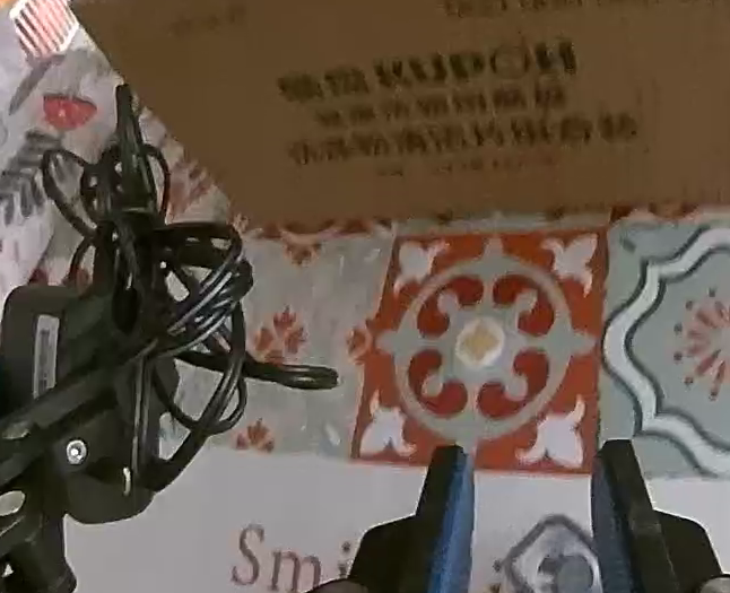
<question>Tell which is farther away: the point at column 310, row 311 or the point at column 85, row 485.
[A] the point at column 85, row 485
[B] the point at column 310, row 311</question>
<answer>[B]</answer>
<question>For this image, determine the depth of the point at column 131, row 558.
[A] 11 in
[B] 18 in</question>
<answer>[A]</answer>
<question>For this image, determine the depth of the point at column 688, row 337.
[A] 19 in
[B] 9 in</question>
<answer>[B]</answer>
